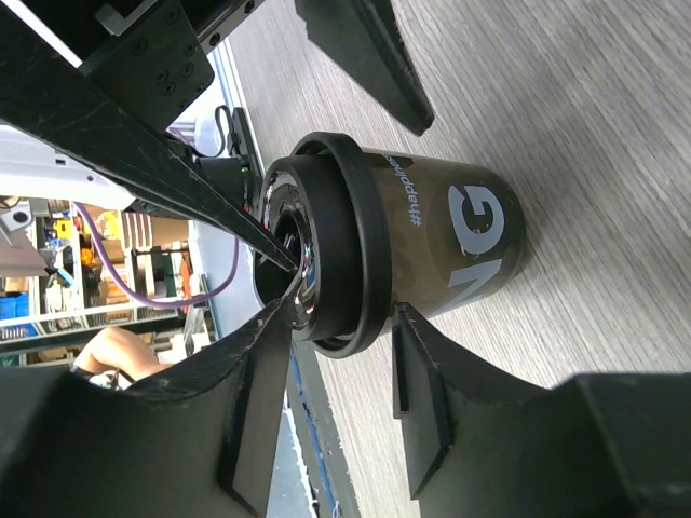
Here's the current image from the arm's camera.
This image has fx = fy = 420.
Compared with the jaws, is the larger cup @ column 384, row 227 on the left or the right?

right

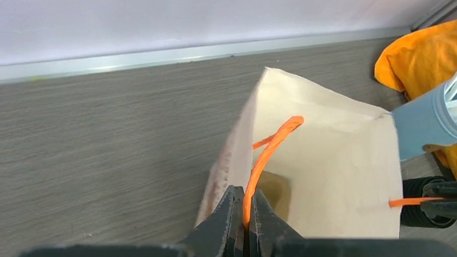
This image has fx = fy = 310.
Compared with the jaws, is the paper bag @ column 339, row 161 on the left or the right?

right

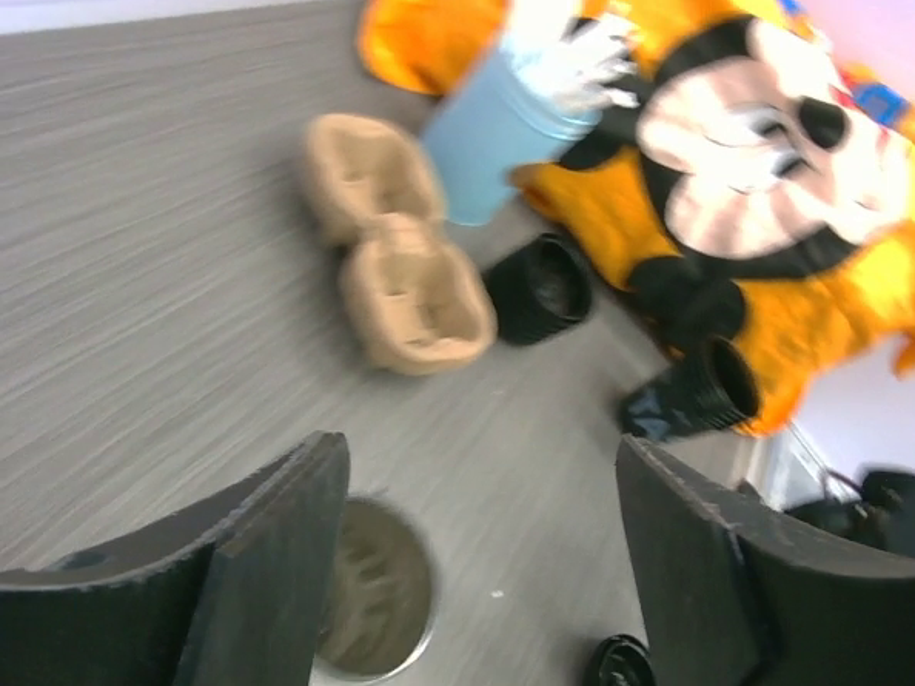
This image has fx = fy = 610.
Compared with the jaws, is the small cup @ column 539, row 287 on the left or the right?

right

